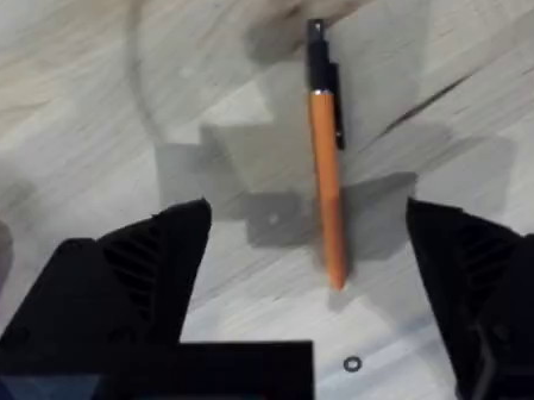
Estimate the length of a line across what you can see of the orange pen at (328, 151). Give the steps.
Actual span ~ 14.3 cm
Edge pixels: (316, 19), (341, 288)
Apparent span = sqrt((341 - 316)**2 + (288 - 19)**2) = 270 px
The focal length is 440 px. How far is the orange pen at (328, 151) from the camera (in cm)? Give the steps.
Distance = focal length * actual span / apparent span = 440 * 14.3 / 270 = 23.3 cm
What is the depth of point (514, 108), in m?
0.221
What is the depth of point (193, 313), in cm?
26.0
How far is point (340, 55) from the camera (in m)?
0.211
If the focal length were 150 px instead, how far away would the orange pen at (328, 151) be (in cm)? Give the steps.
Distance = focal length * actual span / apparent span = 150 * 14.3 / 270 = 7.9 cm
